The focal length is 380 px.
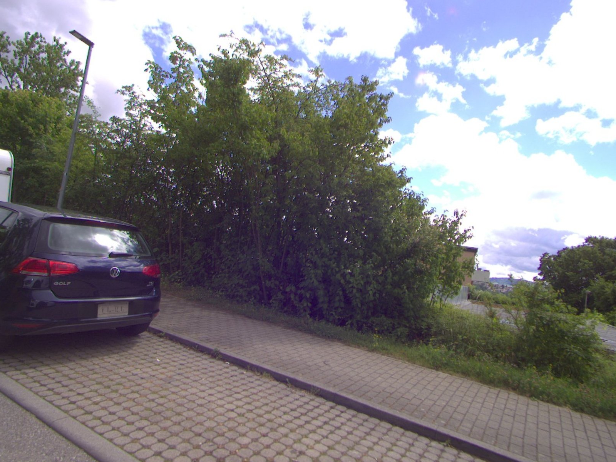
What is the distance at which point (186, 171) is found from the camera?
435 inches

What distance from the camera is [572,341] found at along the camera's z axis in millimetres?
5795

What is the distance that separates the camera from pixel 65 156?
12.5m

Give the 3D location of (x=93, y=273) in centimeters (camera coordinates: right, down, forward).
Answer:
(-218, 42, 393)

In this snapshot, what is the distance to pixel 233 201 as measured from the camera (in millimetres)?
8801

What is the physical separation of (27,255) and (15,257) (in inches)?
3.6

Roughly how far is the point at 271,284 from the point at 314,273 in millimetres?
1183

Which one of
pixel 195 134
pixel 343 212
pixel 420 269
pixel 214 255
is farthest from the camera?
pixel 214 255

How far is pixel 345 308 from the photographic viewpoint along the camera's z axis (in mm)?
7170

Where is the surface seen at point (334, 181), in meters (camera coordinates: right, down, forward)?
(0.47, -0.81, 6.56)

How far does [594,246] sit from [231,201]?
168 feet

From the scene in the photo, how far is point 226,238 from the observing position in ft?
29.4

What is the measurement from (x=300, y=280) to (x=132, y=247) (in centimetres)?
385

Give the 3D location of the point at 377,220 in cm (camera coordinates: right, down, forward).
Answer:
(125, -18, 674)

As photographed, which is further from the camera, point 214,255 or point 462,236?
point 214,255

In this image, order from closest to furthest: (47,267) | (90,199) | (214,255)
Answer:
(47,267) < (214,255) < (90,199)

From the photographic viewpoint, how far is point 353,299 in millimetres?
6704

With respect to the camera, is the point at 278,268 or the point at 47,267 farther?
the point at 278,268

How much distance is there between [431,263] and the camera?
671 centimetres

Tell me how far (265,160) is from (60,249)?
3363mm

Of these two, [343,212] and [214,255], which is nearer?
[343,212]

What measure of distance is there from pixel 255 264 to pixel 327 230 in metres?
1.81

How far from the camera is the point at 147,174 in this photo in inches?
389
